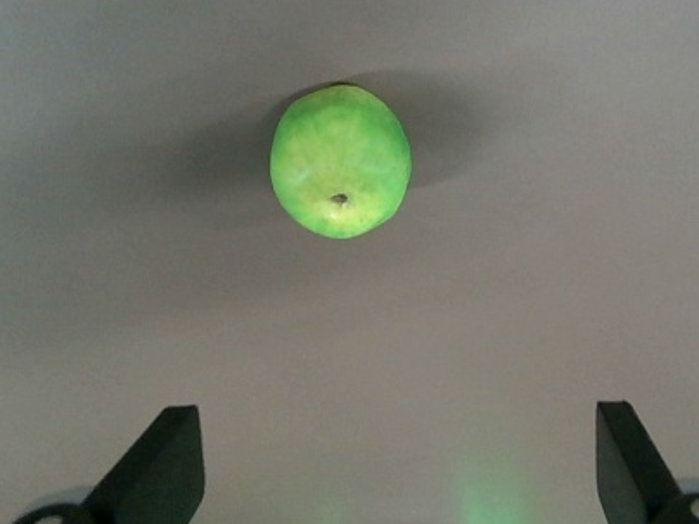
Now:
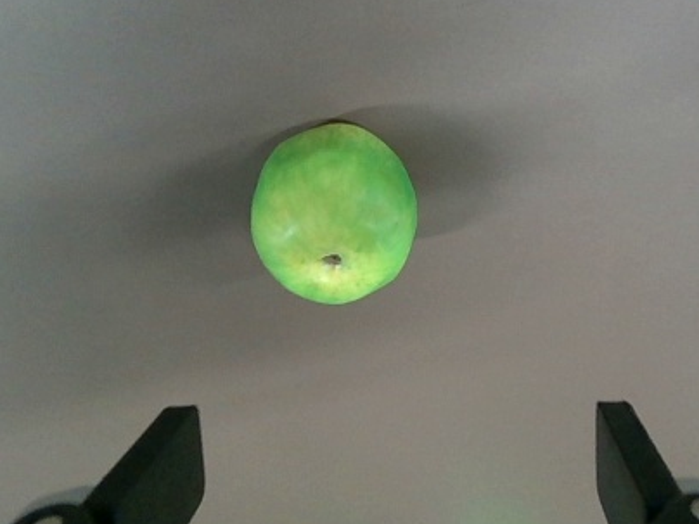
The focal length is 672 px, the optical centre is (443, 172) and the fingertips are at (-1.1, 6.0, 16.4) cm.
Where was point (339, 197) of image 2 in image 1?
[346, 144]
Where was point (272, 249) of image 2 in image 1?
[289, 189]
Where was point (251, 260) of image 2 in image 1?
[265, 206]
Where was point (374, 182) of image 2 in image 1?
[375, 133]
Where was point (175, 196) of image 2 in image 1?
[190, 149]
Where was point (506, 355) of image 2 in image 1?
[493, 294]
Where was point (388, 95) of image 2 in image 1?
[388, 61]
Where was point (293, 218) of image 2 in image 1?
[307, 162]
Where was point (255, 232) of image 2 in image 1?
[273, 174]
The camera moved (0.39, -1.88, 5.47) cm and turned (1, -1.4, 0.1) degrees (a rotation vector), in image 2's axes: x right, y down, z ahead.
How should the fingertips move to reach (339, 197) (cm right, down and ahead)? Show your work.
Same point in image 1: (346, 144)
Lens distortion: small
With the camera's turn undone = (346, 144) rotated by (-1, 1.4, -0.1) degrees = (363, 156)
Parallax in y = 156 - 197 = -41 px
Pixels from centre = 156 - 172 = -16 px
Depth = (focal length * move down - pixels from centre * move ahead) / parallax = (672 * (-1.88) - (-16) * 5.47) / (-41) = (-1263.36 - (-87.52)) / (-41) = -1175.84 / (-41) = 28.7 cm
Right of the camera = (x - centre x) * depth / focal length = (339 - 443) * 28.7 / 672 = -4.4 cm
Down from the camera = (y - centre y) * depth / focal length = (197 - 172) * 28.7 / 672 = 1.1 cm
Offset = (right, down, depth) - fingertips = (-4.4, 1.1, 28.7) - (-1.1, 6.0, 16.4) = (-3.3, -4.9, 12.3) cm
Is that point where the fingertips would close? no
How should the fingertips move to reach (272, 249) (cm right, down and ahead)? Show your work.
Same point in image 1: (289, 189)
Lens distortion: small
With the camera's turn undone = (289, 189) rotated by (-1, 1.4, -0.1) degrees = (306, 201)
Parallax in y = 201 - 249 = -48 px
Pixels from centre = 201 - 172 = 29 px
Depth = (focal length * move down - pixels from centre * move ahead) / parallax = (672 * (-1.88) - 29 * 5.47) / (-48) = (-1263.36 - 158.63) / (-48) = -1421.99 / (-48) = 29.6 cm
Right of the camera = (x - centre x) * depth / focal length = (272 - 443) * 29.6 / 672 = -7.5 cm
Down from the camera = (y - centre y) * depth / focal length = (249 - 172) * 29.6 / 672 = 3.4 cm
Offset = (right, down, depth) - fingertips = (-7.5, 3.4, 29.6) - (-1.1, 6.0, 16.4) = (-6.4, -2.6, 13.2) cm
Is that point where the fingertips would close? no
